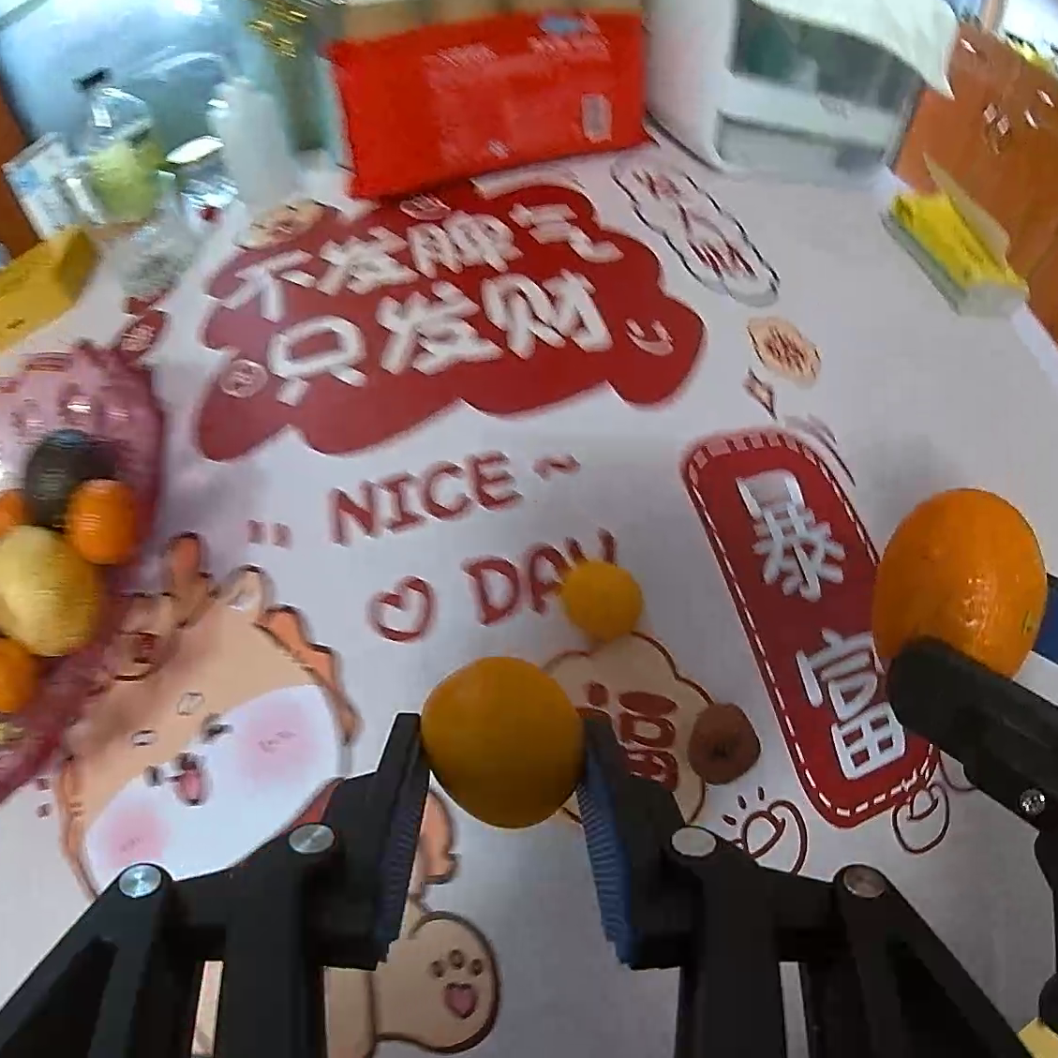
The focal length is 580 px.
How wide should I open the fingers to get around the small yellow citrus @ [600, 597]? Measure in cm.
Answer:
3.7 centimeters
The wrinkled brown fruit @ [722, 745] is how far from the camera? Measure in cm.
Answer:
20.4 centimeters
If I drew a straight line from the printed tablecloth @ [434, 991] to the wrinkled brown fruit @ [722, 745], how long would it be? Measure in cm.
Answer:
15.3 centimeters
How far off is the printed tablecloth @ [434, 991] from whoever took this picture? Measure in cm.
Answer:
19.3 centimeters
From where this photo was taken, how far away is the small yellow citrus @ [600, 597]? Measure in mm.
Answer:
230 millimeters
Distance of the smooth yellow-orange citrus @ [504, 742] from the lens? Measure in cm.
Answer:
10.6 centimeters
